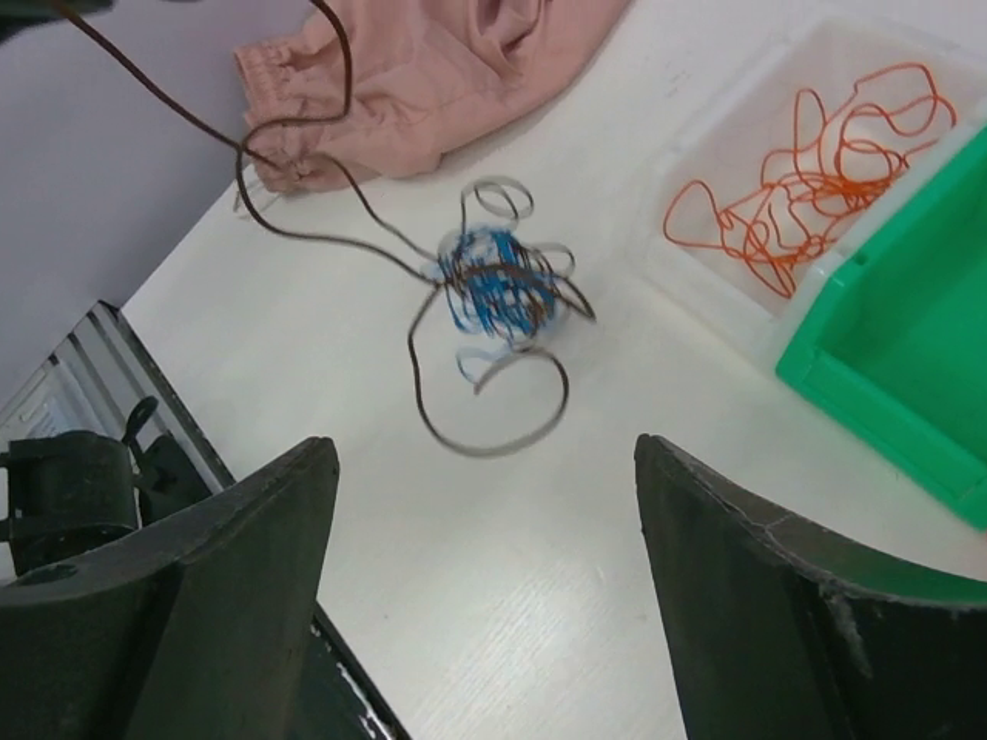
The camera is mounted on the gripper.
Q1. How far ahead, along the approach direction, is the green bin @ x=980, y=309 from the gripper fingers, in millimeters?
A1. 173

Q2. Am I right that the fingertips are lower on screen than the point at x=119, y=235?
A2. yes

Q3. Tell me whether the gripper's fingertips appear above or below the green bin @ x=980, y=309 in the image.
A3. below

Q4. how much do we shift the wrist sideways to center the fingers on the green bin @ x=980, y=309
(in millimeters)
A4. right: 269

